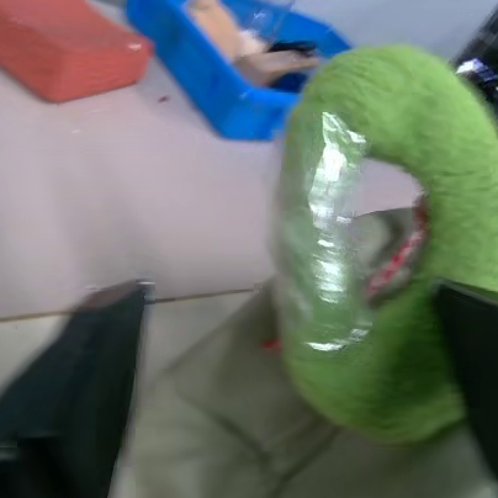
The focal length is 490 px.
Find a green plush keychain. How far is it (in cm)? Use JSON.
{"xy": [370, 367], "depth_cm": 10.8}
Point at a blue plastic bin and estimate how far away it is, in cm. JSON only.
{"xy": [244, 110], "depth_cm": 43.6}
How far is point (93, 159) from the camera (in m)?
0.342
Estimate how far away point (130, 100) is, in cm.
42.2
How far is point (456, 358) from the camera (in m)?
0.094
